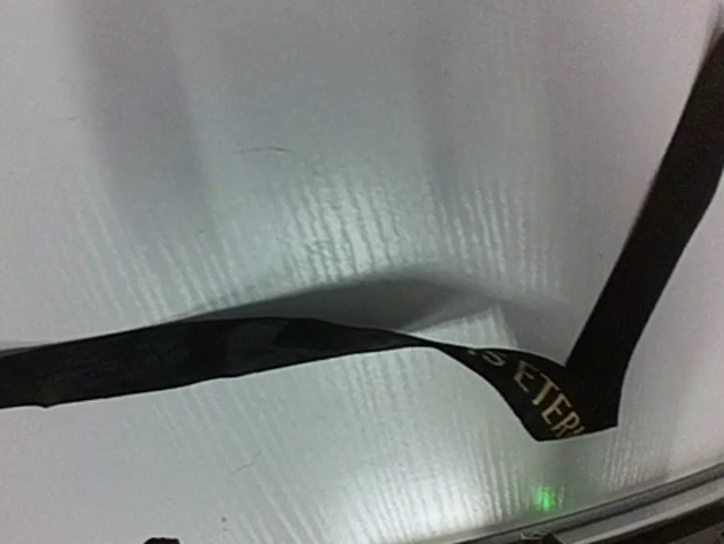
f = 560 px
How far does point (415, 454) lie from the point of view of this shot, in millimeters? around 206 millimeters
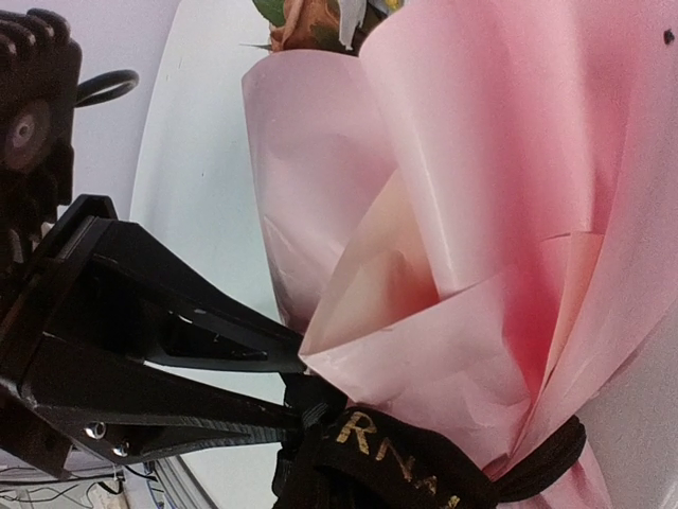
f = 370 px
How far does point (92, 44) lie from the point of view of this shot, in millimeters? around 491 millimeters
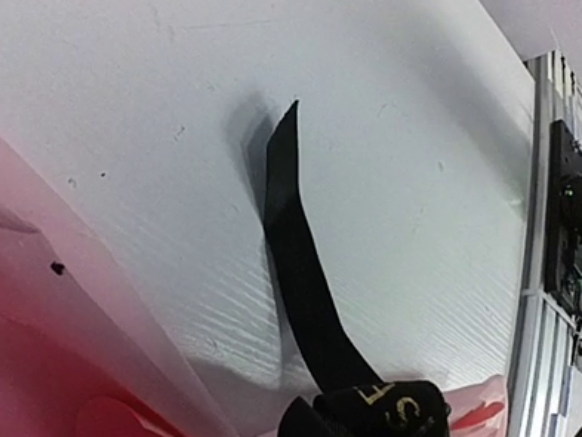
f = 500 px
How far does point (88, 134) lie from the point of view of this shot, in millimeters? around 183 millimeters
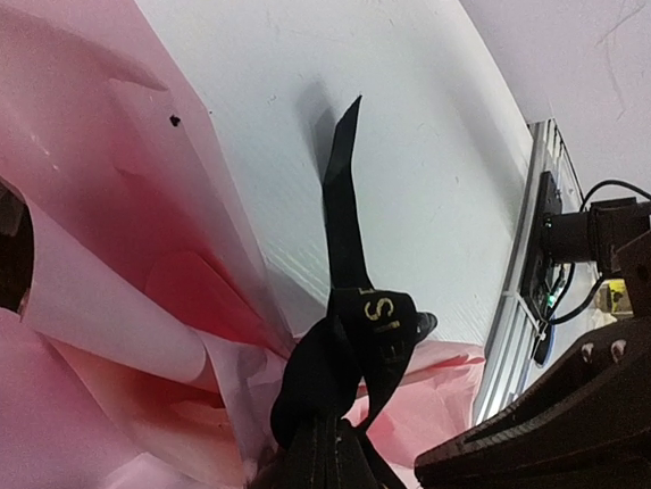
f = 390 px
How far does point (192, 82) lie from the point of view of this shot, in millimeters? around 174 millimeters
